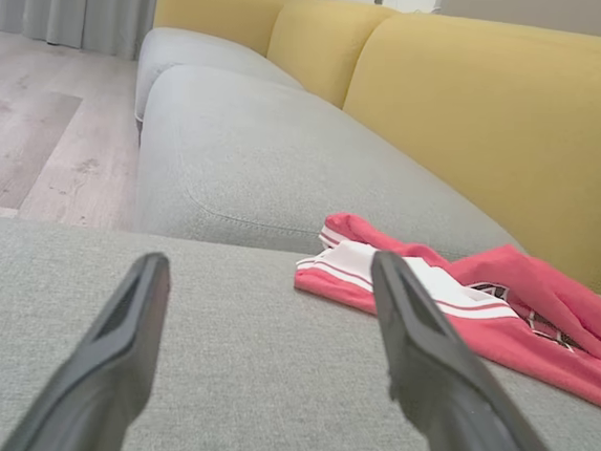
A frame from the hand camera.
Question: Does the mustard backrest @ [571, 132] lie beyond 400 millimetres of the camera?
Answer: yes

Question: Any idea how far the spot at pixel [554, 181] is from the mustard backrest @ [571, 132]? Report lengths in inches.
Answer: Just about 3.2 inches.

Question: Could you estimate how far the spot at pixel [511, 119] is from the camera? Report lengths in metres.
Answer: Estimated at 0.957 metres.

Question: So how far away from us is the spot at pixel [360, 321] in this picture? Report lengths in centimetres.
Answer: Somewhere near 36.2 centimetres.

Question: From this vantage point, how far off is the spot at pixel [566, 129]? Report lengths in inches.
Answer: Maybe 33.0 inches.

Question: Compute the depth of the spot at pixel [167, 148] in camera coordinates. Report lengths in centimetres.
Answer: Roughly 81.8 centimetres.

